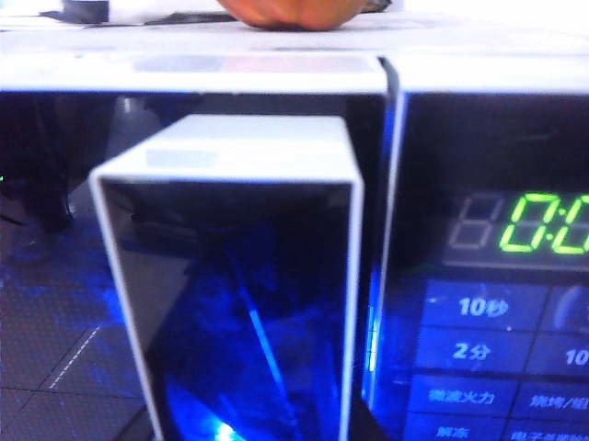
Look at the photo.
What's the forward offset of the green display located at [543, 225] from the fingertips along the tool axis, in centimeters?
1.6 cm
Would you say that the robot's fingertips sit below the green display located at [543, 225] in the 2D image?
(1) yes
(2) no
1
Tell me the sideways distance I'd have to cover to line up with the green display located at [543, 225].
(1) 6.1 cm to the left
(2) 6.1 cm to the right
2
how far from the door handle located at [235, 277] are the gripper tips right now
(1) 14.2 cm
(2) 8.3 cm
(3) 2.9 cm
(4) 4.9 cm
4
